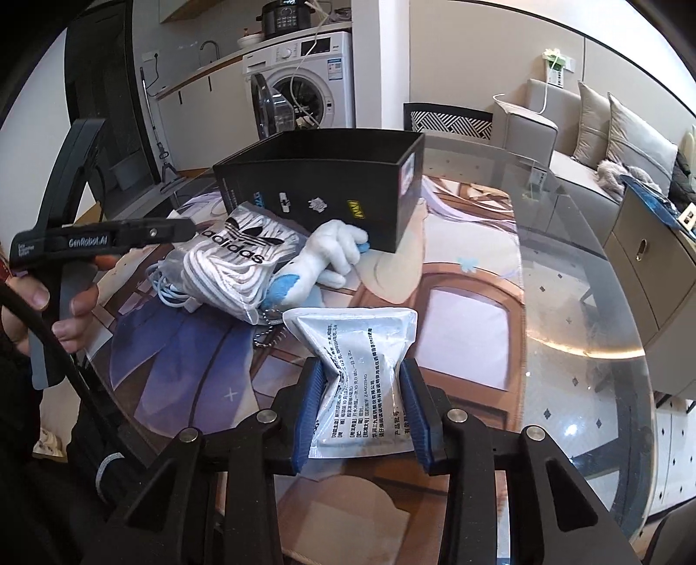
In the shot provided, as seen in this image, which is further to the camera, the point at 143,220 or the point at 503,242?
the point at 503,242

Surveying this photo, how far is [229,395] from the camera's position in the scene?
13.3 cm

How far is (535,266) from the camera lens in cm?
19.8

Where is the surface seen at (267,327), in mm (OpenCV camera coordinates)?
(-61, 17, 167)

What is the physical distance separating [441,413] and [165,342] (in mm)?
190

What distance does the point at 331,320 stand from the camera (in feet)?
0.420

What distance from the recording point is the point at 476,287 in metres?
0.182

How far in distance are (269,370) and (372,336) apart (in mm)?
65

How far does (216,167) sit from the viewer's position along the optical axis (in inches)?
7.94

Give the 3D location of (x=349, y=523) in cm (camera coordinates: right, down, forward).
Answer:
(-0.5, 9.9, 8.9)

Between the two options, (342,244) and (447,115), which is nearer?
(342,244)

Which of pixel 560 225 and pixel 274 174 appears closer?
pixel 274 174

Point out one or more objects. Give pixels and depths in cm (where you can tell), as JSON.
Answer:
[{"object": "silvery white sachet", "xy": [361, 348], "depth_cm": 12.7}, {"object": "round glass table", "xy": [587, 348]}, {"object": "printed mat", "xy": [457, 304], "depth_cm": 17.2}, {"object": "open black box", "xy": [322, 187], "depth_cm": 18.8}]

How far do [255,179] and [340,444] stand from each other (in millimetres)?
209

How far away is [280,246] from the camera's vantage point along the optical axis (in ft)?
0.535

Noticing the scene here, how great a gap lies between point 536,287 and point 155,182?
2.698 m

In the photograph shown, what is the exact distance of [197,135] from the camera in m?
1.438

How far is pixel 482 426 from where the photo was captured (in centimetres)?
6.8
